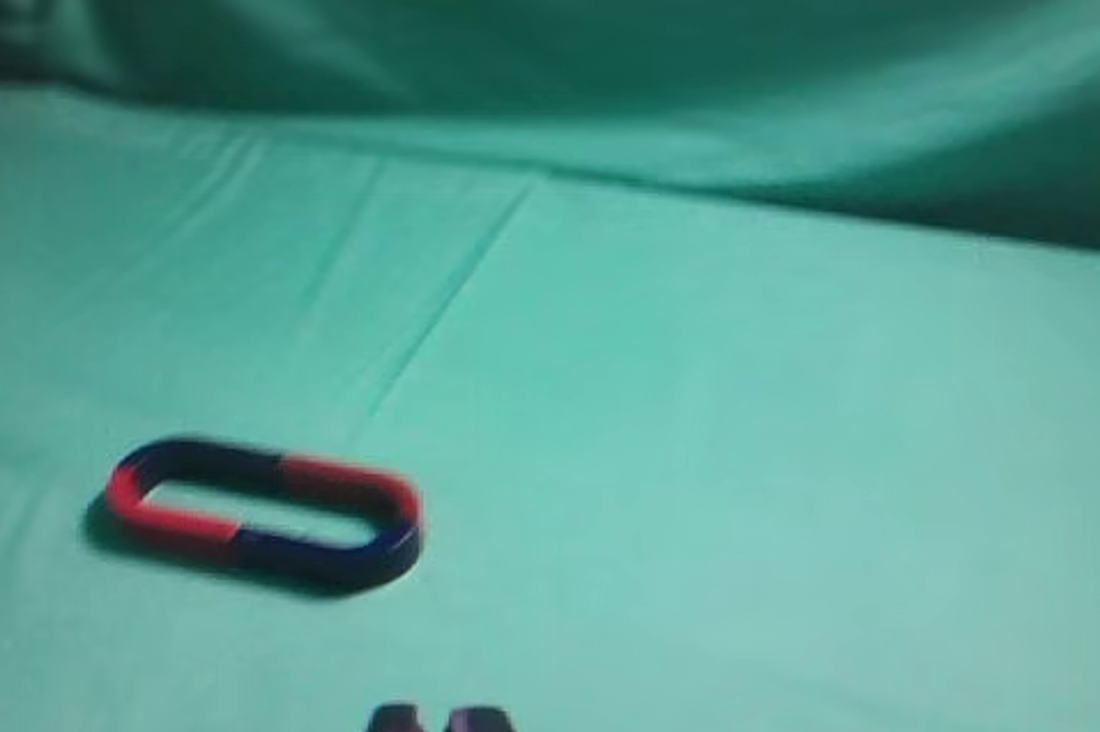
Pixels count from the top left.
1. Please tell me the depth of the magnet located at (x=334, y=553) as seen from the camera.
506 mm from the camera.
